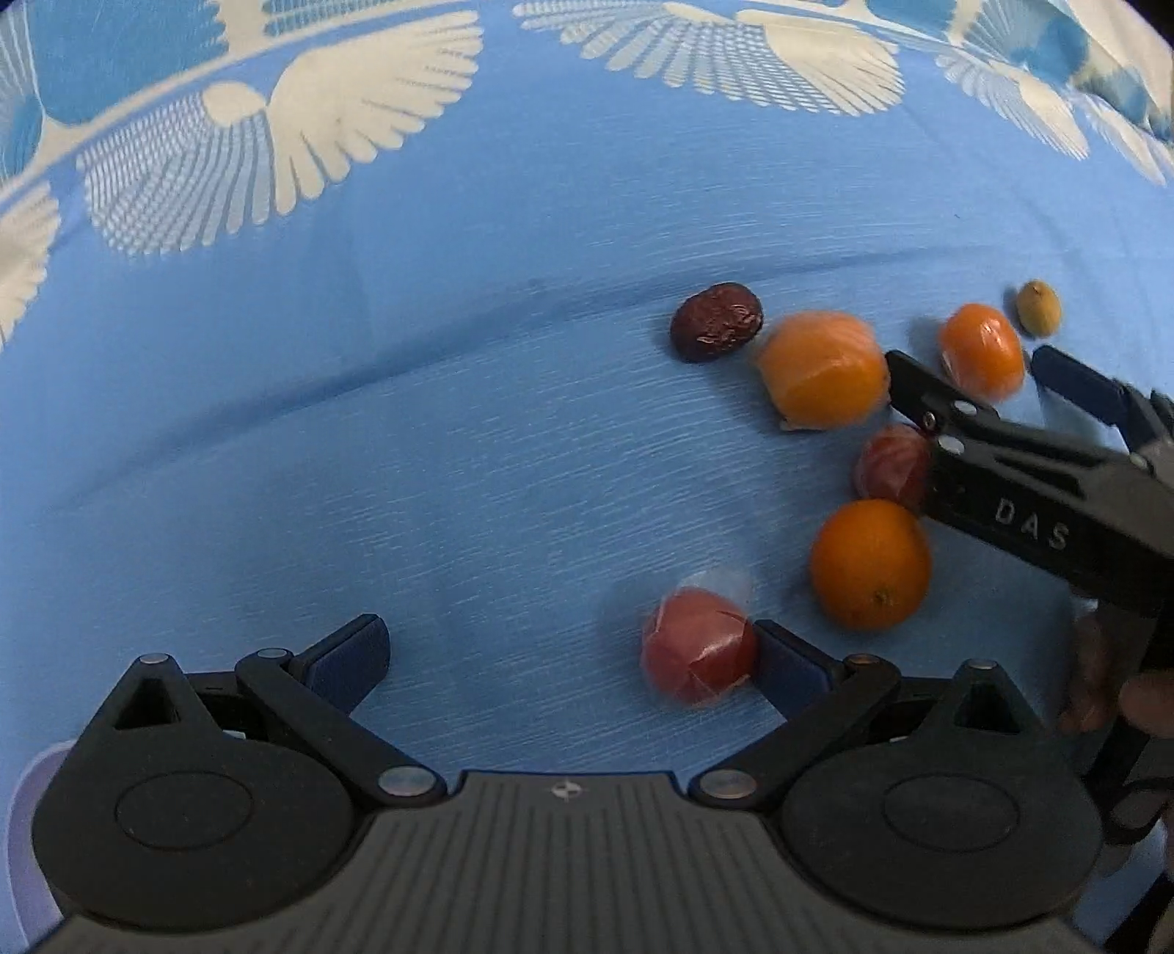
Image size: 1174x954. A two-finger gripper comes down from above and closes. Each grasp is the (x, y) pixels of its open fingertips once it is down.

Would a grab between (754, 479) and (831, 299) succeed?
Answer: Yes

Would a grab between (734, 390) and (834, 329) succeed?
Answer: Yes

